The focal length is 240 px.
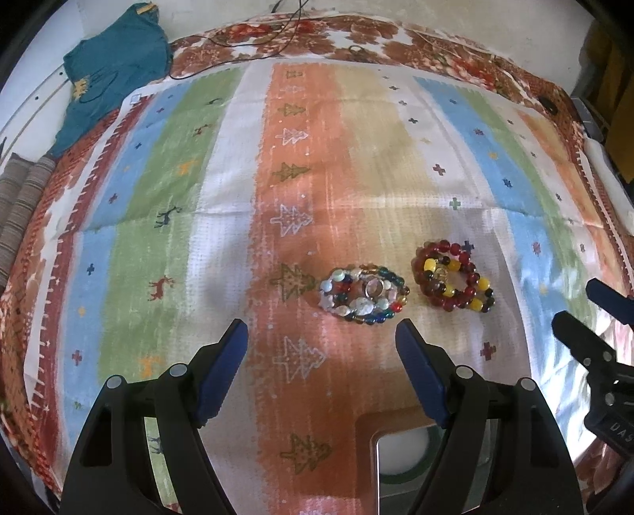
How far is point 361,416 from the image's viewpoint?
0.559ft

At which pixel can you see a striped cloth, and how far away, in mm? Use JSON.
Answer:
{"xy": [221, 190], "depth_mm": 251}

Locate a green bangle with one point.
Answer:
(407, 473)

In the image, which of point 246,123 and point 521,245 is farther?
point 246,123

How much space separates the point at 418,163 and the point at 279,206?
186 mm

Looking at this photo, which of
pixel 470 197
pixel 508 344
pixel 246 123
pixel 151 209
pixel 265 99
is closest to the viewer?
pixel 508 344

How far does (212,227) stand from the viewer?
0.232 meters

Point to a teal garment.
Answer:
(115,67)

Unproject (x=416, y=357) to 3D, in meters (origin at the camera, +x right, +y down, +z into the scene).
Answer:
(0.039, 0.039, 0.089)

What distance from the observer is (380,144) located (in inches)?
11.49

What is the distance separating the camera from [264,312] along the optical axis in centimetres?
20.1

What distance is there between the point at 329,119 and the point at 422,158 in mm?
145

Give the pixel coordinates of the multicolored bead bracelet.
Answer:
(364,295)

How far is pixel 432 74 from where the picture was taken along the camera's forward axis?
1.425ft

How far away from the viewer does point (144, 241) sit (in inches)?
8.73

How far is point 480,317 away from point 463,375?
18.0 cm

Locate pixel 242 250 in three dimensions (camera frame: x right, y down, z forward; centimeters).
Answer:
(-7.5, -1.1, 22.6)

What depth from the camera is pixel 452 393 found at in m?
0.065

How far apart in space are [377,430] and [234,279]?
6.71 inches

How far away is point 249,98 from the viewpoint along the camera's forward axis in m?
0.327

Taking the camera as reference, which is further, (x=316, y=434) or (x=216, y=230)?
(x=216, y=230)
